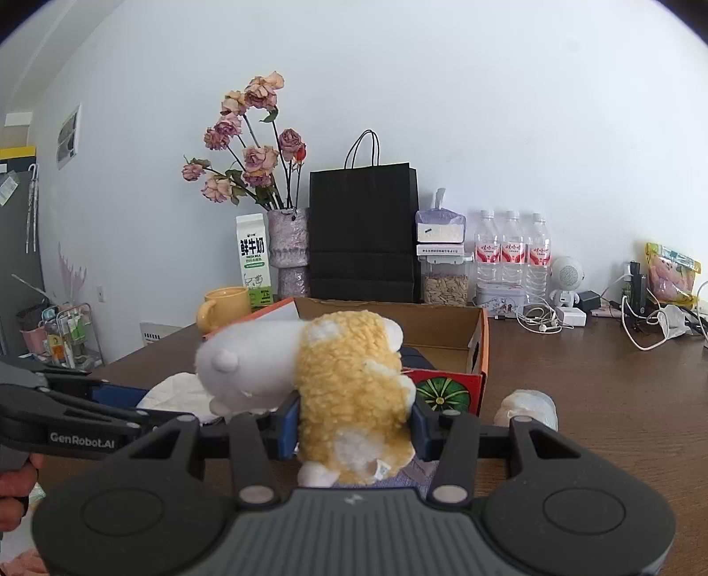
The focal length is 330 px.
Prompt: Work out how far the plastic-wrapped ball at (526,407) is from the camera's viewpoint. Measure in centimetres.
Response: About 24.1 cm.

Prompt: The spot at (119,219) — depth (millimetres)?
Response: About 1163 mm.

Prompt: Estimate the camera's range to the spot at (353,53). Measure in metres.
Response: About 0.681 m.

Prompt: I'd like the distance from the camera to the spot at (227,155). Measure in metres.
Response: About 0.896 m.

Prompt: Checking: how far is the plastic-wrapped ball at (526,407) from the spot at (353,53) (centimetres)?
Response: About 92.3 cm.

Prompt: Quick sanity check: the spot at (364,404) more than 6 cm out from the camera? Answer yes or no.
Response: Yes.

